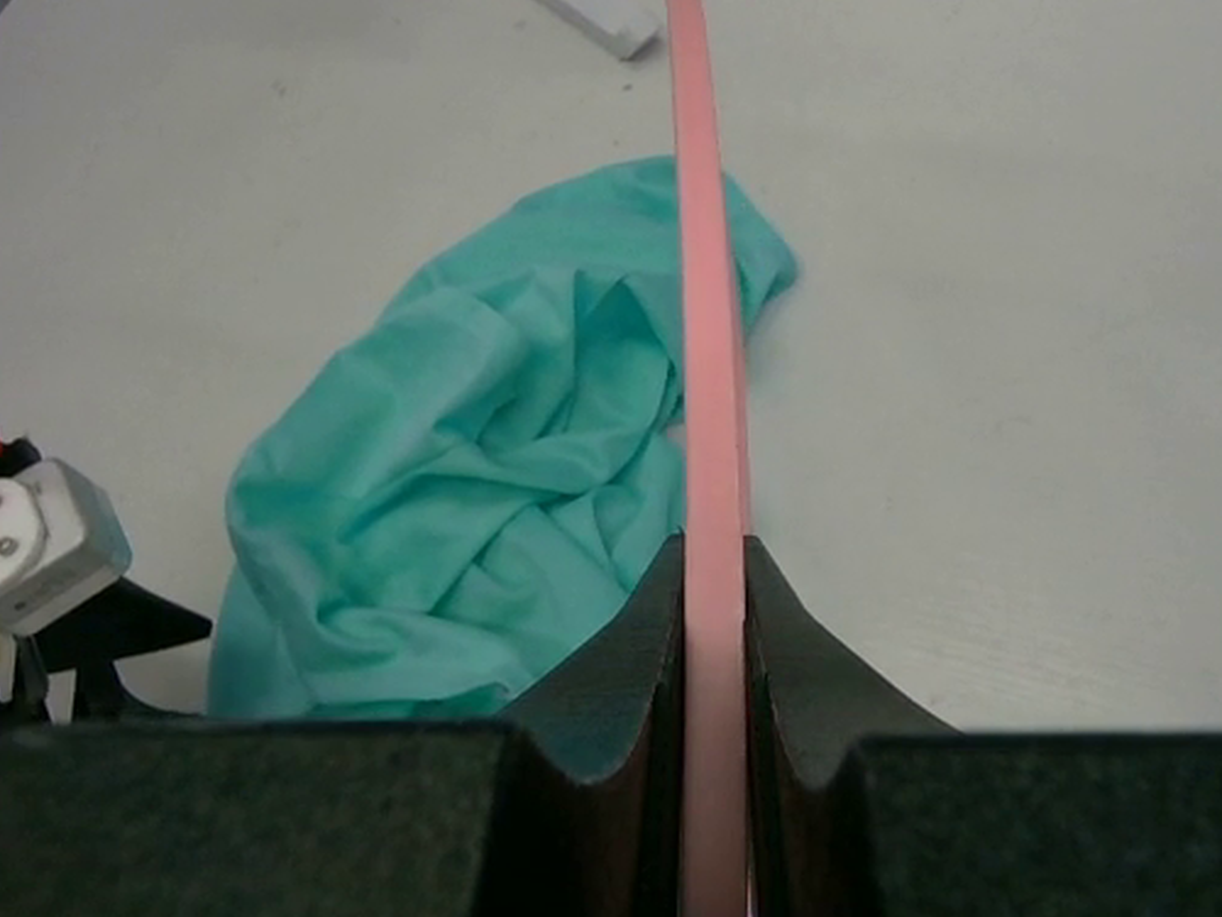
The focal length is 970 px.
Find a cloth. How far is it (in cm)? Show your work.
Pixel: (465, 495)
Endpoints: (260, 438), (668, 438)
Size in the image = 668 - 260 = 408 px
Actual size ≈ 21.2 cm
Depth = focal length * actual size / size in the image = 970 * 21.2 / 408 = 50.4 cm
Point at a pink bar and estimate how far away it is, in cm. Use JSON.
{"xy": [714, 844], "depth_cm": 10.4}
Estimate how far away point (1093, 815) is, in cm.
3.2
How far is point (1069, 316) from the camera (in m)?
0.52
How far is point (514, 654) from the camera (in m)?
0.43
